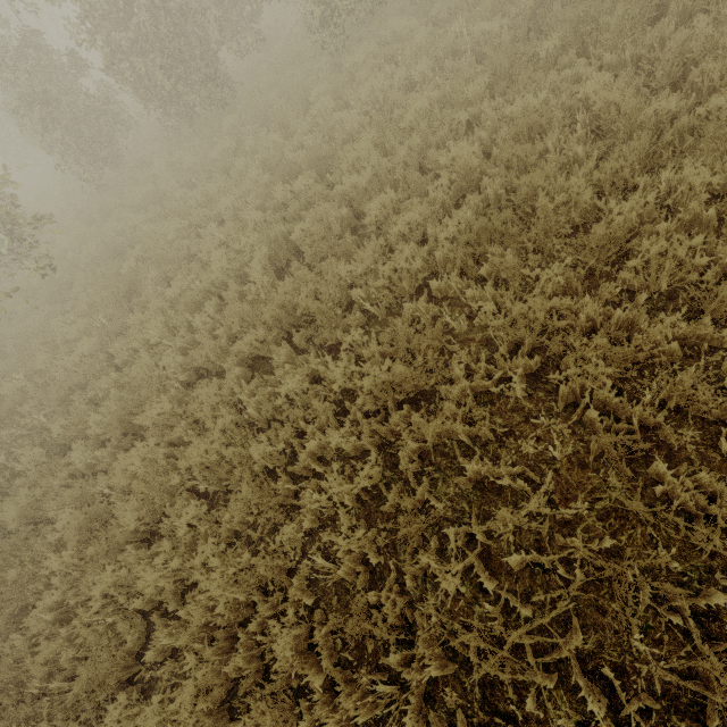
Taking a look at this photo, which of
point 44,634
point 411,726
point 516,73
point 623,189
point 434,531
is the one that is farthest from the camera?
point 516,73

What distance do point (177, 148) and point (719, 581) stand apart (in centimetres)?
1555

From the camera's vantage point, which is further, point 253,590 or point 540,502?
point 253,590

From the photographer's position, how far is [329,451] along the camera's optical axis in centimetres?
448

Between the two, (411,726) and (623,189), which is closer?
(411,726)

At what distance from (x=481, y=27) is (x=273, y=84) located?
6.92 metres

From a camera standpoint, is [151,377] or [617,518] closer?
[617,518]

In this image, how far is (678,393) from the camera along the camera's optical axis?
3061 mm

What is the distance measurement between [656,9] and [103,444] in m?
11.7

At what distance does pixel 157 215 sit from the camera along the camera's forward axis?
32.9 feet

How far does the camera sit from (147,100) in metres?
11.4

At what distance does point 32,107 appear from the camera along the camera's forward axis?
10.9 m

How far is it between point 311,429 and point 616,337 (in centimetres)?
339

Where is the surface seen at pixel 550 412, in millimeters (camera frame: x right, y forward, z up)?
(1858, 3615, -491)

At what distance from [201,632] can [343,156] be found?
7.46m

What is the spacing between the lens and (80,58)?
1138 centimetres

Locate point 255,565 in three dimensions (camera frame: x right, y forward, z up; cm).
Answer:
(-117, 391, -217)

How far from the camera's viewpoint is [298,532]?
393 cm

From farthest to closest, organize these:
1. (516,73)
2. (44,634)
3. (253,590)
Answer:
(516,73), (44,634), (253,590)

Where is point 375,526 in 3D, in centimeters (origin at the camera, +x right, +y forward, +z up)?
(13, 382, -171)

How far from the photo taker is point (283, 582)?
3.96 meters

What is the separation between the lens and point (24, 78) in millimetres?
10047

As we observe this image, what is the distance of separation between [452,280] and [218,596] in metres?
4.32
